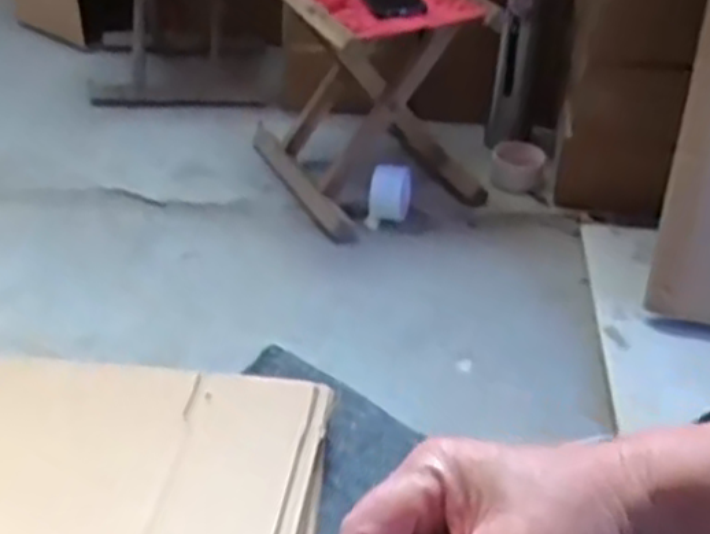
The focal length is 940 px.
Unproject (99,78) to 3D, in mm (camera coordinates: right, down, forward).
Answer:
(-475, -349, 1737)

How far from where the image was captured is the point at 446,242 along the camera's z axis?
1.368m

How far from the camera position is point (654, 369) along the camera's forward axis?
1.147 m

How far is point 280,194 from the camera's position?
143.1 centimetres

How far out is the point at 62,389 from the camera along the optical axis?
3.180 feet

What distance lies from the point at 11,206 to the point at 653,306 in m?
0.929

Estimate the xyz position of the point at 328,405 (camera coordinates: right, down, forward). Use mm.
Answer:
(-28, 142, 974)

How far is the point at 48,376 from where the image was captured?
974mm

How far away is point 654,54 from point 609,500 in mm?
1064

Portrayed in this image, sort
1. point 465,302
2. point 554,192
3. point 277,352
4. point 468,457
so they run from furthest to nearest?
point 554,192, point 465,302, point 277,352, point 468,457

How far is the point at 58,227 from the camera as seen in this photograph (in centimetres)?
135.5

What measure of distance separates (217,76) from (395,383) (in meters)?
0.923

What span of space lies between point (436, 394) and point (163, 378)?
1.020 ft

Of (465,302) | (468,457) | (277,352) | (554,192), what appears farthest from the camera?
(554,192)

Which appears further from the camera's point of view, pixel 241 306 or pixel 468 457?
pixel 241 306

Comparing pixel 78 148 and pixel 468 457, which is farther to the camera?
pixel 78 148

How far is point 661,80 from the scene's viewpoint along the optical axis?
131.7cm

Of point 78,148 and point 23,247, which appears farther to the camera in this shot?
point 78,148

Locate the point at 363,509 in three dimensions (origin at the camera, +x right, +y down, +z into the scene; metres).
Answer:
(0.003, 0.095, 0.372)

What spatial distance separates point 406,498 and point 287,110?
1436mm

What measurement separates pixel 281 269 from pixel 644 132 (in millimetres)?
566

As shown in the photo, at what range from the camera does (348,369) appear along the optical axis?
1105 mm

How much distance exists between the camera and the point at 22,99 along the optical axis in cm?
162.2
